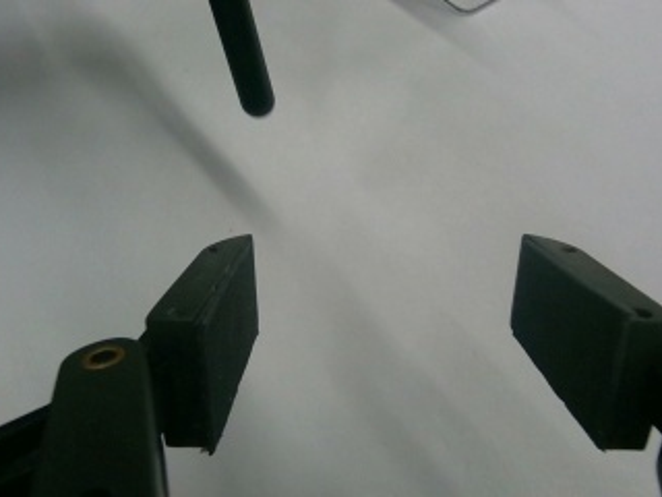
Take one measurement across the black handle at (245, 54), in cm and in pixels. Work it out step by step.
Real size ≈ 1.1 cm
Endpoints: (228, 60), (262, 50)
Apparent size = sqrt((262 - 228)^2 + (60 - 50)^2) = 35 px
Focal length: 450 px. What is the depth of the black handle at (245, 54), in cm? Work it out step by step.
Distance from the camera = focal length * real size / apparent size = 450 * 1.1 / 35 = 14.1 cm
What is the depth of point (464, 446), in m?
0.15
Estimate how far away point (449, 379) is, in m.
0.16
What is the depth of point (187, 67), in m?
0.25
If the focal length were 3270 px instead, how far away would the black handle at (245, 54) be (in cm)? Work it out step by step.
Distance from the camera = focal length * real size / apparent size = 3270 * 1.1 / 35 = 102.8 cm
